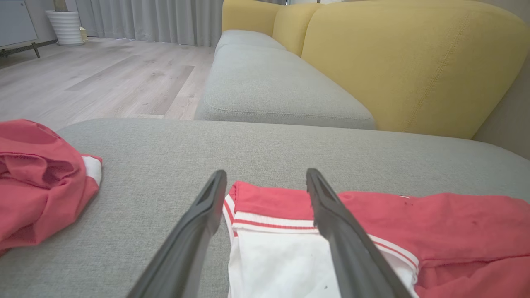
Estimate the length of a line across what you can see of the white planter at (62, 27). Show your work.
True size ≈ 28.9 cm
Opposite edges: (53, 29), (79, 25)
Size in the image = sqrt((79 - 53)^2 + (29 - 25)^2) = 26 px
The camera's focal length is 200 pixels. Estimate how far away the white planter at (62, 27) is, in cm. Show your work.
Depth = focal length * true size / size in the image = 200 * 28.9 / 26 = 222.3 cm
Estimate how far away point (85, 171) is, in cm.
21.3
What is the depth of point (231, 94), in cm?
58.8
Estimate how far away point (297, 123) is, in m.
0.58
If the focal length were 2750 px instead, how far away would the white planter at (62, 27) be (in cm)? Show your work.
Depth = focal length * true size / size in the image = 2750 * 28.9 / 26 = 3056.7 cm
